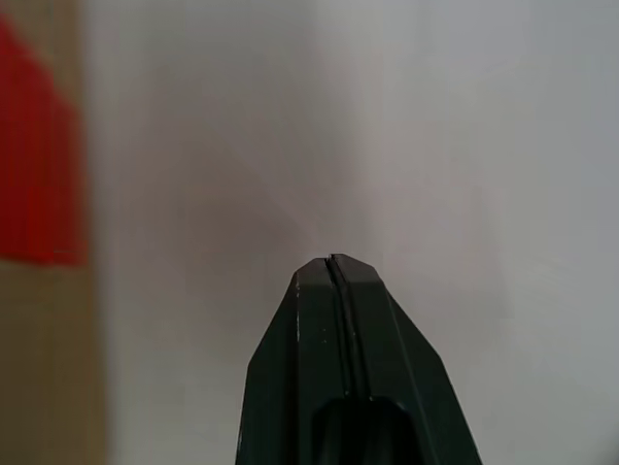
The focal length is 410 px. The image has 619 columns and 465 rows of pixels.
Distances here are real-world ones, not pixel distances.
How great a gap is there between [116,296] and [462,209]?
0.095 meters

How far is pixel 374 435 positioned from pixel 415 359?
0.043 feet

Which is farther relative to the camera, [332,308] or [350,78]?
[350,78]

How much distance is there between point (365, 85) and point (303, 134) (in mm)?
24

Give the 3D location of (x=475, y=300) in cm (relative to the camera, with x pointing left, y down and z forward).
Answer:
(-4.5, 1.9, 11.0)

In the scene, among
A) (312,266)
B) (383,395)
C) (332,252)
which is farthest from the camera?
(332,252)

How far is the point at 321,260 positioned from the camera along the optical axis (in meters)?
0.089

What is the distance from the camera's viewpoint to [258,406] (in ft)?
0.193

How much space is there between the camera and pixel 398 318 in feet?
0.229

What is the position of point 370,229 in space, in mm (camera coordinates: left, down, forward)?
(-17, -1, 115)

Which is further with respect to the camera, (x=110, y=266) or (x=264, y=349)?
(x=110, y=266)

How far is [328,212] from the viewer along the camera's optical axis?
11.5 centimetres

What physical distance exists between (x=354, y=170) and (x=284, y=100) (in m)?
0.030

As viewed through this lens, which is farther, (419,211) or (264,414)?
(419,211)

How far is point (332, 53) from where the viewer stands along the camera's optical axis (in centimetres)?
12.4

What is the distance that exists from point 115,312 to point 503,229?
10.6 cm

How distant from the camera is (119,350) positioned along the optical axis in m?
0.096

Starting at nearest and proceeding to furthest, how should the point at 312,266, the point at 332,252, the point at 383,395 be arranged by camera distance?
the point at 383,395, the point at 312,266, the point at 332,252

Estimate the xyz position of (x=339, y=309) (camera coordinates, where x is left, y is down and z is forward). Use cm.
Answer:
(-0.5, 1.3, 7.0)

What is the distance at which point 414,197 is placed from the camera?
0.116m

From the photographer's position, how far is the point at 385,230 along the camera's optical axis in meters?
0.115

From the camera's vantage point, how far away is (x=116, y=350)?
0.096 metres

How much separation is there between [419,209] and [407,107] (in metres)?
0.031
